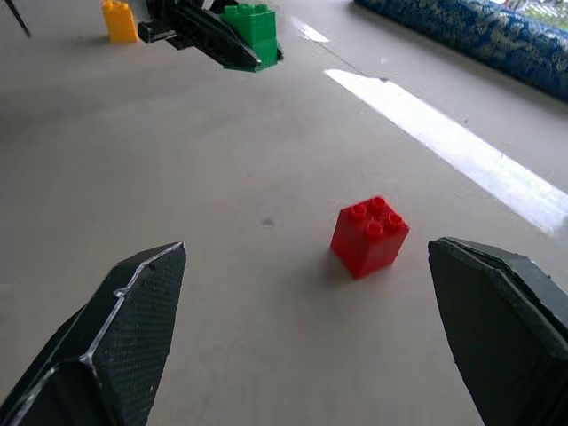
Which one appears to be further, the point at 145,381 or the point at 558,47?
the point at 558,47

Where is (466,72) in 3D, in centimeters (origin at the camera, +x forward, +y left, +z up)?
(46.4, -25.1, 18.8)

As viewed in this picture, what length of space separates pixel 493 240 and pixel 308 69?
0.288 metres

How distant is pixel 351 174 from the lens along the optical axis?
291mm

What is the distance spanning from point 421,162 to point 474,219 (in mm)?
71

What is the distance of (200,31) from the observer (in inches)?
10.73

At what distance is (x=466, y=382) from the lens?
0.258ft

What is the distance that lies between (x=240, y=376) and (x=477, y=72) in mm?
493

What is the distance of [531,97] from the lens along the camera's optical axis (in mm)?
429

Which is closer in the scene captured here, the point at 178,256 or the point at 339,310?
the point at 178,256

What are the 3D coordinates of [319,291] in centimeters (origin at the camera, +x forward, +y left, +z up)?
(21.5, -2.5, -4.9)

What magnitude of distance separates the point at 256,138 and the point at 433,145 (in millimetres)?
168

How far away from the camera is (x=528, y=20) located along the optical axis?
0.467m

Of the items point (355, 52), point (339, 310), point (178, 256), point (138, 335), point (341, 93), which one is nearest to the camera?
point (138, 335)

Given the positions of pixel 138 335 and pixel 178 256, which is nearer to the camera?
pixel 138 335

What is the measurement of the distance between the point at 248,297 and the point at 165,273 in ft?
0.420

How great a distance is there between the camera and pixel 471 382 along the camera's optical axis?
0.252 ft

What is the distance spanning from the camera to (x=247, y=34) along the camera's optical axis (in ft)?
0.879

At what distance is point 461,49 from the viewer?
51.0 cm

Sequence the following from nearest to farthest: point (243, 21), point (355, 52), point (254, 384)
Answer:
point (254, 384) < point (243, 21) < point (355, 52)

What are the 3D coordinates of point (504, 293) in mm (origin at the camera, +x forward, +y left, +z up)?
(67, -43, -16)

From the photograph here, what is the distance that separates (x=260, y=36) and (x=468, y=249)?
252 mm

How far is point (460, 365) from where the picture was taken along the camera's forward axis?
8.2cm
